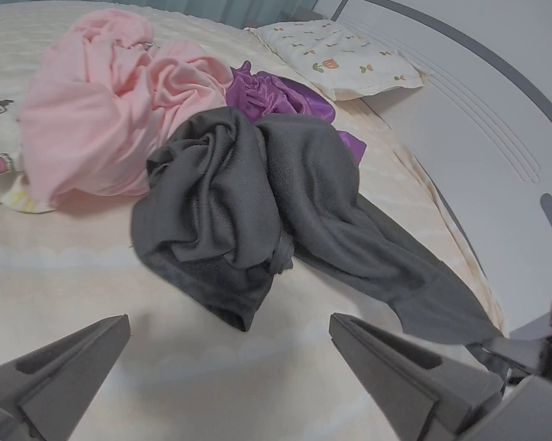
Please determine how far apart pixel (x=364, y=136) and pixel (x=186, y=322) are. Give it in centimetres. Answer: Roughly 59.6 cm.
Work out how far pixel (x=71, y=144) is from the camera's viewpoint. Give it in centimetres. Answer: Roughly 8.0 cm.
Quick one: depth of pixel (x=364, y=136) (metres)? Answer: Roughly 0.558 m.
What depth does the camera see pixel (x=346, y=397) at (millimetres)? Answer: Roughly 155 mm.
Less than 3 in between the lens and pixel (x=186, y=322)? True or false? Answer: False.
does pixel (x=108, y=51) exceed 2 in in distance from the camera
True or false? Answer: True.
